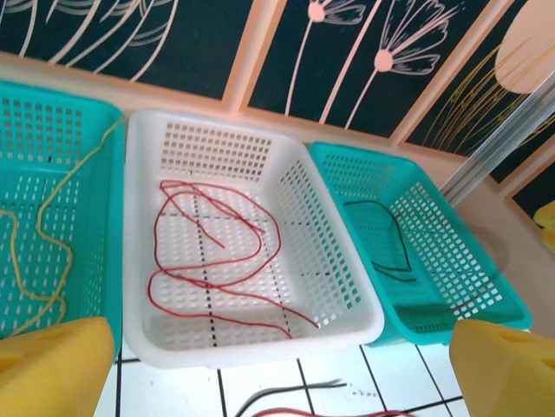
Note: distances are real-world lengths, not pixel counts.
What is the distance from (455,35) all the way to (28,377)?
67.2 cm

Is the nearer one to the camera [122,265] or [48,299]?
[122,265]

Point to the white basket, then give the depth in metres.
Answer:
(347, 287), 0.412 metres

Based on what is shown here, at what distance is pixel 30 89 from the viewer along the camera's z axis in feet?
1.314

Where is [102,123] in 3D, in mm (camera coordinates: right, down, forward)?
(-224, -112, 441)

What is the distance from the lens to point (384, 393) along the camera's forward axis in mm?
429

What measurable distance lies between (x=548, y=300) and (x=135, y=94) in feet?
2.724

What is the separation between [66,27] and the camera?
1.358ft

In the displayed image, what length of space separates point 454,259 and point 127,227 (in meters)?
0.513

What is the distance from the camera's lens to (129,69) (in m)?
0.468

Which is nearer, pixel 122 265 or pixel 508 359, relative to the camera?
pixel 508 359

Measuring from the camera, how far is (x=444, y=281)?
58.1cm

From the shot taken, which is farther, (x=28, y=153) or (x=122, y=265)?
(x=28, y=153)

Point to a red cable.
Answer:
(218, 261)

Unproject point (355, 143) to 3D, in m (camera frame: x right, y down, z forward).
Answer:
(0.157, -0.132, 0.678)

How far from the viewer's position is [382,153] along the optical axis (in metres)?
0.647

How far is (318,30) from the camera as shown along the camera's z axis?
492 mm

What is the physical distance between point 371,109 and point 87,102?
45.9 cm

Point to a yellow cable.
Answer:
(69, 254)

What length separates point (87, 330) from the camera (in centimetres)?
8.3
